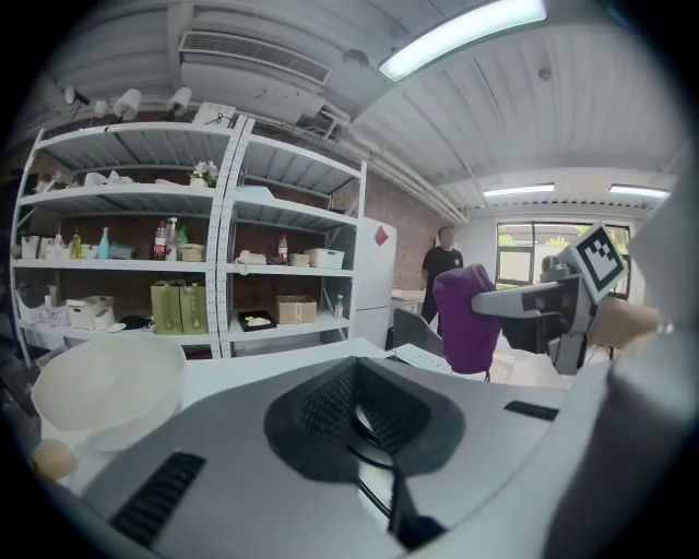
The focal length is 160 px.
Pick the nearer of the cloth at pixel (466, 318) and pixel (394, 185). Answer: the cloth at pixel (466, 318)
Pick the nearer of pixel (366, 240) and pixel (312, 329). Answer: pixel (312, 329)
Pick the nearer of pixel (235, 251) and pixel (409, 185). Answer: pixel (235, 251)
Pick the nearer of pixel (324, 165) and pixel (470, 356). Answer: pixel (470, 356)
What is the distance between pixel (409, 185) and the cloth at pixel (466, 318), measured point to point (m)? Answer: 2.88 meters
